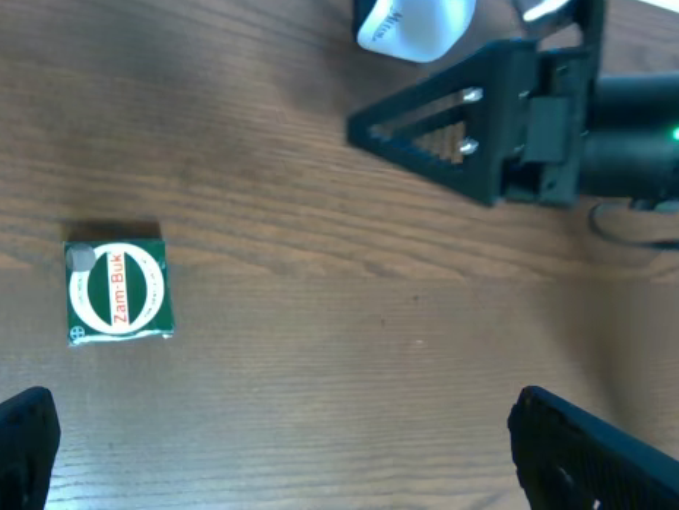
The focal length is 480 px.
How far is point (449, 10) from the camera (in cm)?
38.1
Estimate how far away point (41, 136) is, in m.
0.316
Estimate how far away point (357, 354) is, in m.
0.370
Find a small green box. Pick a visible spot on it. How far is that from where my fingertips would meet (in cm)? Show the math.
Where the fingertips would meet: at (275, 415), depth ≈ 9.5 cm
Small green box: at (116, 269), depth ≈ 29.5 cm
Forward = object depth − fingertip depth = 29.5 − 9.5 = 20.0 cm
Right of the fingertips ≈ -10.1 cm
Down from the fingertips ≈ -2.0 cm
Straight-line distance = √(forward² + right² + down²) = √(20.0² + (-10.1)² + (-2.0)²) = 22.5 cm
